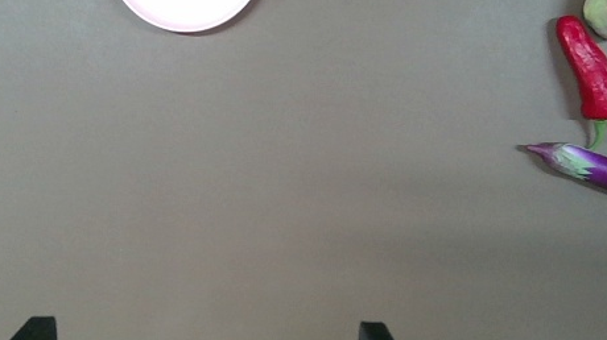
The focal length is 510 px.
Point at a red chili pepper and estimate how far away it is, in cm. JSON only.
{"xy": [589, 61], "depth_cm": 61.4}
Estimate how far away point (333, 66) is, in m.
0.655
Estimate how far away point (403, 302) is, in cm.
70.2
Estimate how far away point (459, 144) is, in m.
0.664
